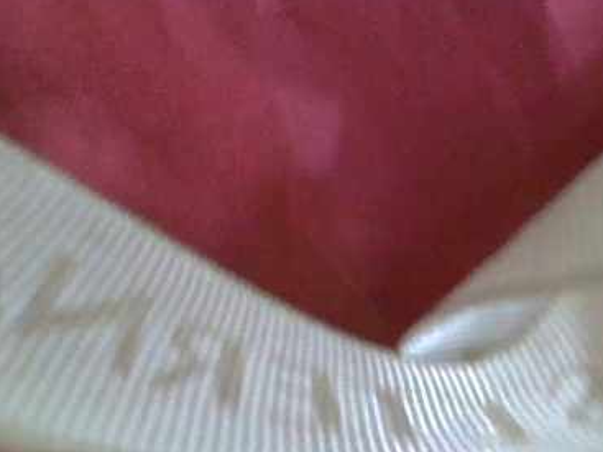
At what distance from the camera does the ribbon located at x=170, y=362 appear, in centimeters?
8.6 cm
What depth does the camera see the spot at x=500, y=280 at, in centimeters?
8.7 cm
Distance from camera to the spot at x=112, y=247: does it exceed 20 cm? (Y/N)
N
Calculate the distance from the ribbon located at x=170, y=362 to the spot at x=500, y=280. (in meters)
0.046 m
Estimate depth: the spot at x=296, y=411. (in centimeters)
8.6 cm
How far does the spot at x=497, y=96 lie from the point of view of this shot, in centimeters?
10.0 cm
